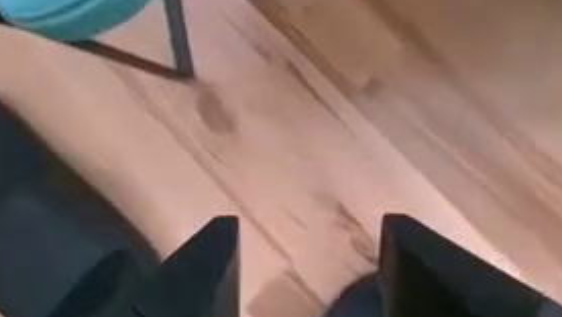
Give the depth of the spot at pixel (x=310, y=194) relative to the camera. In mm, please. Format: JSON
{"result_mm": 393}
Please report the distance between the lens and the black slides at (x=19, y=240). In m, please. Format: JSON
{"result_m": 0.396}
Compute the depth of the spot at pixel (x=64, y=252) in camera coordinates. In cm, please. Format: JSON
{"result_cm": 38.9}
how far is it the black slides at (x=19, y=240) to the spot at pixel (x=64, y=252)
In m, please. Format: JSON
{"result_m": 0.032}
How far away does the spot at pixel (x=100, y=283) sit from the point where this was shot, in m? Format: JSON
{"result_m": 0.399}
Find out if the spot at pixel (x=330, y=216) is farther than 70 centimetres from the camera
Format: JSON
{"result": false}
